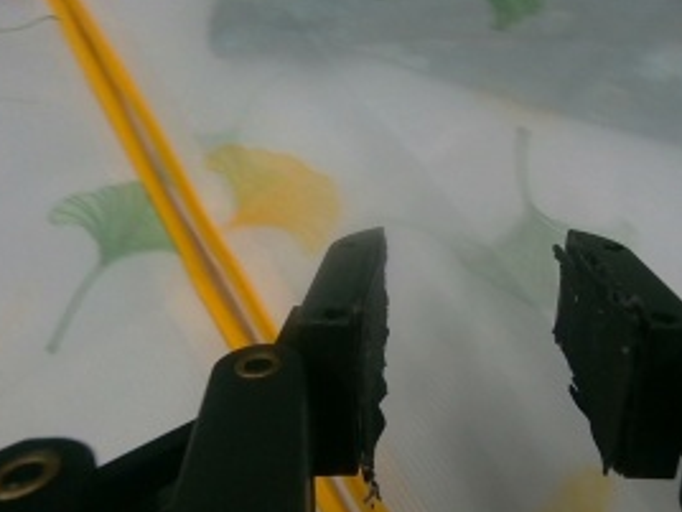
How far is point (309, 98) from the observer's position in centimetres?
21.2

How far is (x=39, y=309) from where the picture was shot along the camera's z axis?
18.2cm

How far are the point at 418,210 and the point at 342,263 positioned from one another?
0.317ft

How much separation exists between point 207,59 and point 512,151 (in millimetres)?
127

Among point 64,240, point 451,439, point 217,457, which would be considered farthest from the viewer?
point 64,240

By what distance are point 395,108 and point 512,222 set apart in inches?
2.52

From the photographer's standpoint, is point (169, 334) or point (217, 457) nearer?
point (217, 457)

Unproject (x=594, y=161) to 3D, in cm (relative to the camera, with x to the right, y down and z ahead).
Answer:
(8.8, -3.3, 18.2)

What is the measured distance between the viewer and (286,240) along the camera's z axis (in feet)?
0.597

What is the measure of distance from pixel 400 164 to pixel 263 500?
0.502 feet

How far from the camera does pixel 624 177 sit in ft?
0.583

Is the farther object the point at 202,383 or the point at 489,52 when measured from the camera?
the point at 489,52

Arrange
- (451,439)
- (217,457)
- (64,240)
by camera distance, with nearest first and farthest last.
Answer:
(217,457) < (451,439) < (64,240)

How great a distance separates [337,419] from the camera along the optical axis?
0.249 ft

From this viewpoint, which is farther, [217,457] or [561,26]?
[561,26]

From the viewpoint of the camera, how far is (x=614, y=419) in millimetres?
72

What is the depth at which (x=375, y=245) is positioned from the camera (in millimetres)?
96

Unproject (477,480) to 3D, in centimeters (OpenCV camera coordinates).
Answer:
(3.5, 5.8, 13.9)

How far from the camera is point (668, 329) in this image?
6.5 centimetres

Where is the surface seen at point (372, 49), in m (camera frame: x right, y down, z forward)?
(0.013, -0.083, 0.221)

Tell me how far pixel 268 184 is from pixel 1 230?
8.8 cm

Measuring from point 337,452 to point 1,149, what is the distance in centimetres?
19.6

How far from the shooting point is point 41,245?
0.634 feet
